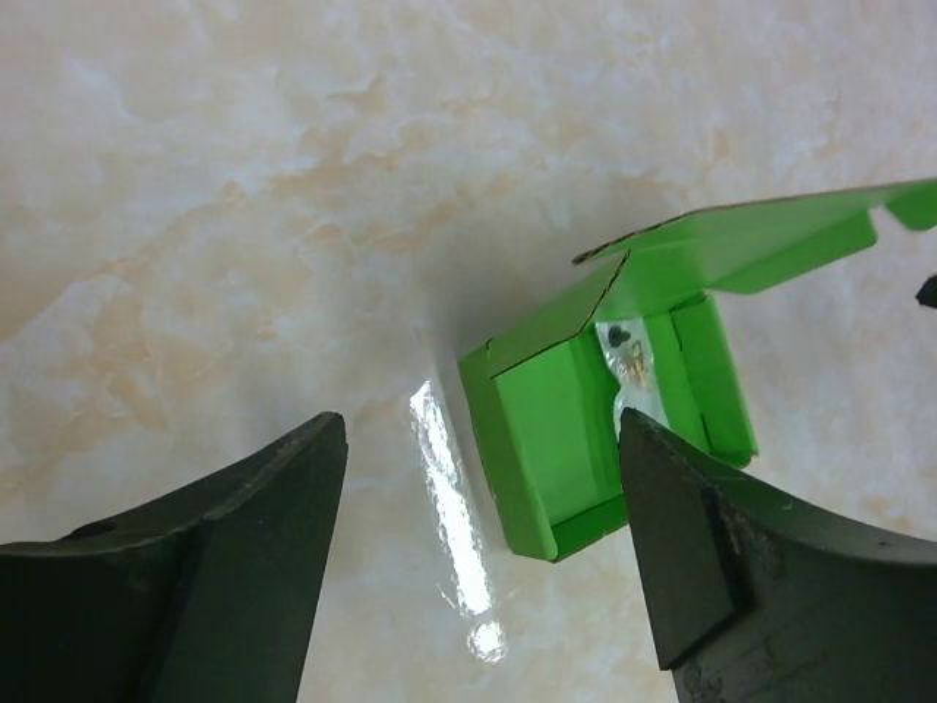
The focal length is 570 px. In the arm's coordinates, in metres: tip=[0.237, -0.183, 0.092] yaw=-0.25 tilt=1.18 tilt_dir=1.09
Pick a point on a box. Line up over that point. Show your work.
Box: at (600, 409)
Going straight down, the gripper lands at: (387, 448)
Gap right in the picture ≈ 0.099 m
Gap up in the picture ≈ 0.021 m
Picture right, in the arm's axes = (cos(yaw), sin(yaw)) = (cos(-0.25), sin(-0.25)) = (0.969, -0.247)
Picture up, in the arm's axes = (-sin(yaw), cos(yaw)) = (0.247, 0.969)
Move = gap right * picture right + gap up * picture up = 0.099 * (0.969, -0.247) + 0.021 * (0.247, 0.969) = (0.101, -0.004) m
Target = tip + move = (0.237, -0.183) + (0.101, -0.004) = (0.338, -0.187) m
Distance to move = sqrt(0.101^2 + (-0.004)^2) = 0.101 m
Lined up to begin with (within 0.02 m)? 0.101 >= 0.02, so no
